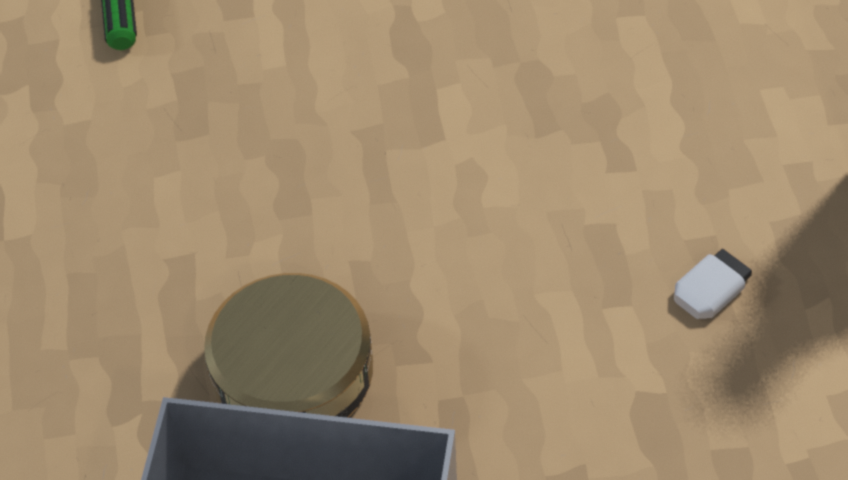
distance camera the plug @ (711, 284)
(Unit: mm) Roughly is fine. Leave out the unit.
981
Tell me the distance between the spot at (285, 471) and the can @ (290, 347). (Unit: mm) Roughly is fine. Leave out the unit.
63
Determine the distance from the spot at (293, 297) to the plug @ (711, 284). (Unit: mm) Roughly is fine. Leave out the unit.
221
Can you tell me which is farther away, the spot at (430, 86) or the can @ (290, 347)?
spot at (430, 86)
